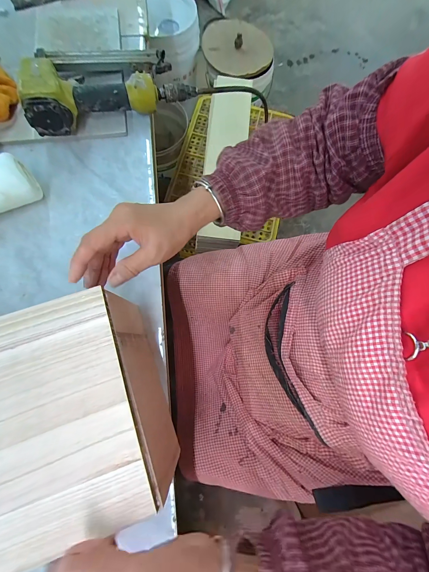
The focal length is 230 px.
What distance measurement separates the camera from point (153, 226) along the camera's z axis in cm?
22.4

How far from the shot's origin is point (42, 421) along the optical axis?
194mm

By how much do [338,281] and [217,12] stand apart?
2.02 meters

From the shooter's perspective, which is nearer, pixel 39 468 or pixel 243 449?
pixel 39 468

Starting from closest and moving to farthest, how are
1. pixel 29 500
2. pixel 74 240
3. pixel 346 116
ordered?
pixel 29 500 → pixel 346 116 → pixel 74 240

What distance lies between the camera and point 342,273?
8.14 inches

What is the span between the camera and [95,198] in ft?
1.22

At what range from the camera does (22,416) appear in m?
0.19

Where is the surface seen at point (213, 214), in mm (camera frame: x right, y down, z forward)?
(-1, -79, 258)

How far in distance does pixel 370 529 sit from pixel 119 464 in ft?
0.84

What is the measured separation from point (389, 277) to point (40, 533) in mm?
323

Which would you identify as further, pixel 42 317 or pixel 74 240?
pixel 74 240

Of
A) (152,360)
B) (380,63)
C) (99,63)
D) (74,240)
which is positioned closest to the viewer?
(152,360)

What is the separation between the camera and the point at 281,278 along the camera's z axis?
387 mm

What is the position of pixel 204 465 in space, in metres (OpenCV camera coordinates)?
(-0.017, 0.304, 0.395)

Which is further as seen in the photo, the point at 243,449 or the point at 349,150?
the point at 243,449

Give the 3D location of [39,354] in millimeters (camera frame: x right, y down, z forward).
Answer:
(-155, 61, 207)

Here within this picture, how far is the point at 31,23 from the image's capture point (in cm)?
43.2

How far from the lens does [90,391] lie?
0.20 m

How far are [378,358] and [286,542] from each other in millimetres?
173

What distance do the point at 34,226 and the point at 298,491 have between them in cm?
56.3

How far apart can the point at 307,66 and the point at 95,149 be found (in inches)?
69.20

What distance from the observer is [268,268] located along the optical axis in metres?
0.42
